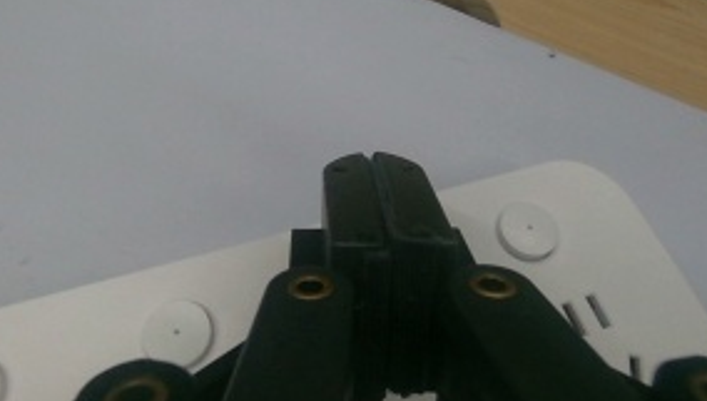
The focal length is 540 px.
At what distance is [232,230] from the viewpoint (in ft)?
0.523

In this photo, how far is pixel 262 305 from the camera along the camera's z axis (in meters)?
0.069

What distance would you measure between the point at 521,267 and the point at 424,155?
60mm

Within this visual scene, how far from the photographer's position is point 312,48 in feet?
0.638

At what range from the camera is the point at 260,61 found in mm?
190

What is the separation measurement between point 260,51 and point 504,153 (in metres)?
0.092

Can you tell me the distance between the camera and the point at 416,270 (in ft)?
0.251

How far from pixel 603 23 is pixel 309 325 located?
235 millimetres

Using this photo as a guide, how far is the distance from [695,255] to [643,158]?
0.115ft

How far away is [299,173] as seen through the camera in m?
0.171

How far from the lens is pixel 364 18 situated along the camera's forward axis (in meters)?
0.204

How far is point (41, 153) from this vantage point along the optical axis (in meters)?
0.162

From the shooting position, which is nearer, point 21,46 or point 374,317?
point 374,317

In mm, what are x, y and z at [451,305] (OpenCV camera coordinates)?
(12, 13, 71)

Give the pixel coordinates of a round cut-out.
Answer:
(454,3)

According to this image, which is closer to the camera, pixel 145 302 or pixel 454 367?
pixel 454 367

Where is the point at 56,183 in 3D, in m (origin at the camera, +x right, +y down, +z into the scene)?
(-0.091, -0.005, 0.159)

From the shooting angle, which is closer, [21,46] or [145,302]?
[145,302]
